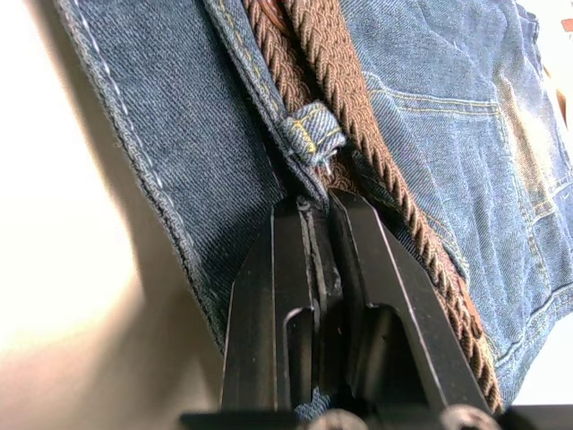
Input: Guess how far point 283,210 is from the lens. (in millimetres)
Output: Roughly 85 mm
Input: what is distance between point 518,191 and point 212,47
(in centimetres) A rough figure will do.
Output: Roughly 22 cm
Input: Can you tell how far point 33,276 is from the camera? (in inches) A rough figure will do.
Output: Roughly 3 in
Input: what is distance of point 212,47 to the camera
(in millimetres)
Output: Roughly 91 mm
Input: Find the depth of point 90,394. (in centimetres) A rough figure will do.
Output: Roughly 7 cm
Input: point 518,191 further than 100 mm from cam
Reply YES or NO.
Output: YES
